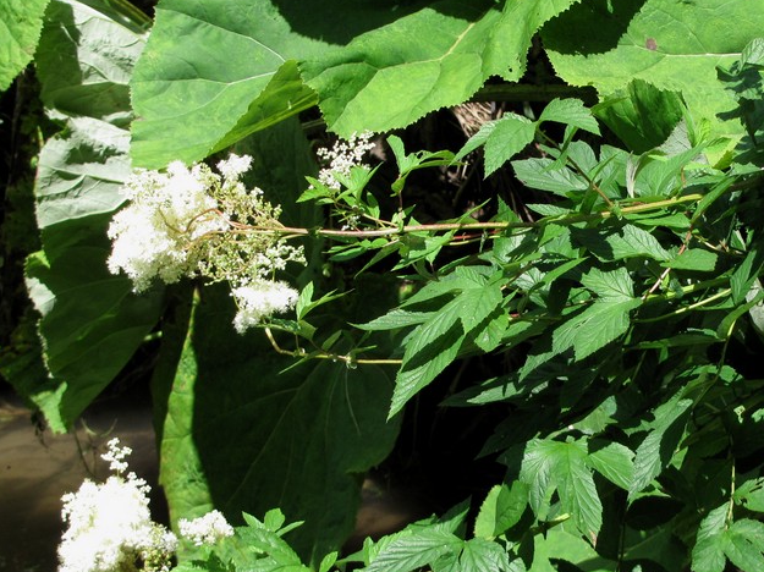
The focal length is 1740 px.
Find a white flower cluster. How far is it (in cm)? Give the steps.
Location: (203, 235)
Edges: (125, 193), (296, 293)
Size in the image = sqrt((296 - 125)^2 + (293 - 193)^2) = 198 px
True size: about 11.7 cm
Distance from the camera = focal length * true size / size in the image = 1740 * 11.7 / 198 = 102.8 cm
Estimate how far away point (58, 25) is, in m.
1.47
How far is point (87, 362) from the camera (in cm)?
150.9
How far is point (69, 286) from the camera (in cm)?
147.2
